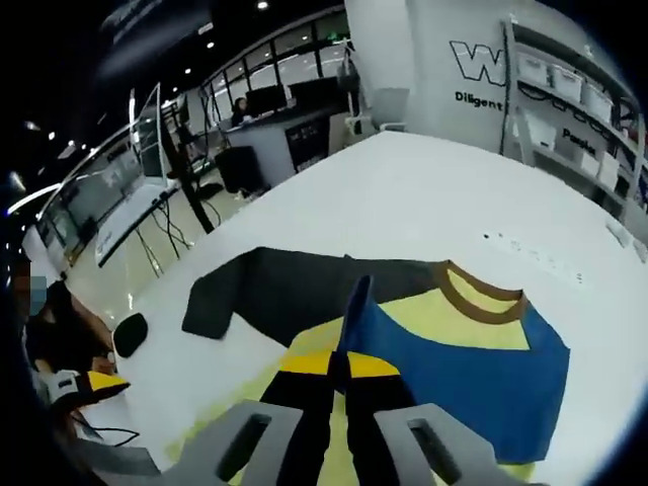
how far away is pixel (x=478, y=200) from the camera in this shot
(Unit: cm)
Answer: Approximately 37.3 cm
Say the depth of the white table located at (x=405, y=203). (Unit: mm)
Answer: Approximately 389 mm
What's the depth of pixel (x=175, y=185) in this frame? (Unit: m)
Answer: Approximately 0.357 m
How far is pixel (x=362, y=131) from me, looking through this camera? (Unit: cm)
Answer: Approximately 200.0 cm
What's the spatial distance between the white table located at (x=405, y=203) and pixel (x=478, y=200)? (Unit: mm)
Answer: Approximately 172 mm
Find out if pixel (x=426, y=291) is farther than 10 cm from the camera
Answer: Yes
